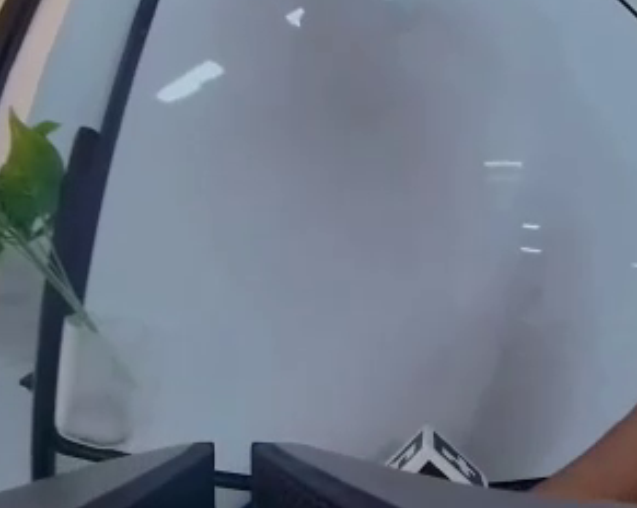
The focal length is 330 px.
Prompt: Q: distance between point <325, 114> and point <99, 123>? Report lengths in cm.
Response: 22.1 centimeters.

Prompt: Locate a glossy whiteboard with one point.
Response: <419, 158>

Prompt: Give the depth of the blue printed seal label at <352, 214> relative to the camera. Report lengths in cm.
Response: Not in view.

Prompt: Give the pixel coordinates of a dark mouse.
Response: No dark mouse in view.

